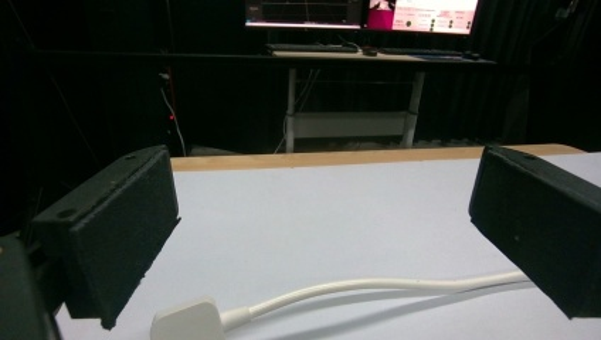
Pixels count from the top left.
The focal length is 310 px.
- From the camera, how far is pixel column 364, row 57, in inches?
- 55 inches
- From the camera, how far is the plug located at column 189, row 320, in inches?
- 7 inches
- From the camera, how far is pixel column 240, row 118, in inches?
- 79 inches
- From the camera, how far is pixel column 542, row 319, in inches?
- 9 inches
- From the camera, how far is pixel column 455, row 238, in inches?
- 12 inches
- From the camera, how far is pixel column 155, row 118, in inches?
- 57 inches
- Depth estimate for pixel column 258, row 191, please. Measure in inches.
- 15 inches
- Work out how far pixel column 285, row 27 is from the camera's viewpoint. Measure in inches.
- 62 inches
